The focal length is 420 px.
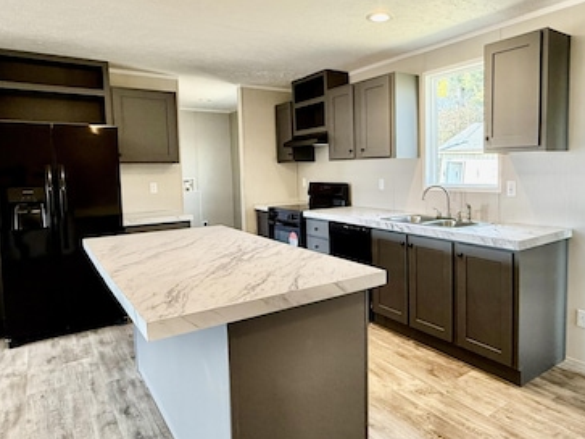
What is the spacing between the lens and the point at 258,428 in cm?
155

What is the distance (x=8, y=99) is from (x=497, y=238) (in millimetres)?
4305

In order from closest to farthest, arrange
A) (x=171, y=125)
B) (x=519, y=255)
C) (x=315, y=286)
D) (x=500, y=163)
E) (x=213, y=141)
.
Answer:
(x=315, y=286), (x=519, y=255), (x=500, y=163), (x=171, y=125), (x=213, y=141)

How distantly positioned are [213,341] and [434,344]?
2.03 metres

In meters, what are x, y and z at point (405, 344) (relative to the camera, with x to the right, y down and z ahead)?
(0.89, 0.95, 3.18)

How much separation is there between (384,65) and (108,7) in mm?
2433

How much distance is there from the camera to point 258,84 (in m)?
5.32

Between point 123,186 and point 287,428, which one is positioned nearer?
point 287,428

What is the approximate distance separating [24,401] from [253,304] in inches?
85.5

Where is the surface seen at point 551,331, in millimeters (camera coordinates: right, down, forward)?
(1695, 727, 2538)

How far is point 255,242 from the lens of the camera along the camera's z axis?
7.89 ft

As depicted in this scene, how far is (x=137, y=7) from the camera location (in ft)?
9.29

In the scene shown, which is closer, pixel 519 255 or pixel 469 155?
pixel 519 255

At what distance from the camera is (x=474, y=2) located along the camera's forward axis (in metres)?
2.49

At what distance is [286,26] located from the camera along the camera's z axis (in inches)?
122

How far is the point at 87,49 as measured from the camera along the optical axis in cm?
386

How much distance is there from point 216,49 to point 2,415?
293 cm

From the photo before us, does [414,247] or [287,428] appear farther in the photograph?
[414,247]

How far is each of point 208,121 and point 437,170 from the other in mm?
5101

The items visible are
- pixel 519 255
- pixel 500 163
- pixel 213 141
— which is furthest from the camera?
pixel 213 141

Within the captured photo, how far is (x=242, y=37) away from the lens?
342cm

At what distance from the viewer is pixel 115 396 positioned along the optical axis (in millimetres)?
2762

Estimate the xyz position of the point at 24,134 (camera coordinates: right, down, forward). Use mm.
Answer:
(-2025, -675, 3646)
